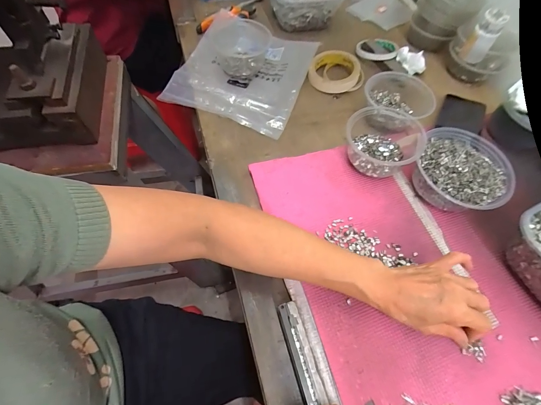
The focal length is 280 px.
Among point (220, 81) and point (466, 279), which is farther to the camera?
point (220, 81)

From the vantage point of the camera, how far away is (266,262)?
0.993 ft

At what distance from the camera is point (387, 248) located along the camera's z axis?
1.283 feet

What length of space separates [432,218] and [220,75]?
45.3 centimetres

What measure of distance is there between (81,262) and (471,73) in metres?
0.72

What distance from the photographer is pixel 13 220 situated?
179mm

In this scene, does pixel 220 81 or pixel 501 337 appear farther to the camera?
pixel 220 81

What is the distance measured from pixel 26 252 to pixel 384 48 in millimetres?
711

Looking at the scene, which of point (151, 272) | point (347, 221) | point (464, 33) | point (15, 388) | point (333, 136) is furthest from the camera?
point (151, 272)

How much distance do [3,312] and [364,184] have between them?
42.5 centimetres

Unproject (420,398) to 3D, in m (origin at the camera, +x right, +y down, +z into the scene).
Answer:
(0.165, 0.216, 0.309)

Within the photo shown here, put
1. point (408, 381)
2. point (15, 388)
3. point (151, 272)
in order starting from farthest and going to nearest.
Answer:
point (151, 272), point (408, 381), point (15, 388)

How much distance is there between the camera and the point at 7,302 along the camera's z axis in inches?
7.28

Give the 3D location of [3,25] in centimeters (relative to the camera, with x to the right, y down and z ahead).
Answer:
(-38.2, -25.4, 40.1)

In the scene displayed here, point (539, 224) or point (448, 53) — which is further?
point (448, 53)

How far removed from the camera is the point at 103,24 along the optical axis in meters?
0.81

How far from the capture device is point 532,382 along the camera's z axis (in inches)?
12.60

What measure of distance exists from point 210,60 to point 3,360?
1.776ft

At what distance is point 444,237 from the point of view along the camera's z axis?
407 mm

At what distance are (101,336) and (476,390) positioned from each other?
18.84 inches

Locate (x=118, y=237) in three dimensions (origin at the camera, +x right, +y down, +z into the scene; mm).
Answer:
(-127, 29, 233)

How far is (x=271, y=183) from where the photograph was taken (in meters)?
0.43

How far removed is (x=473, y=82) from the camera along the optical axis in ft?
1.90
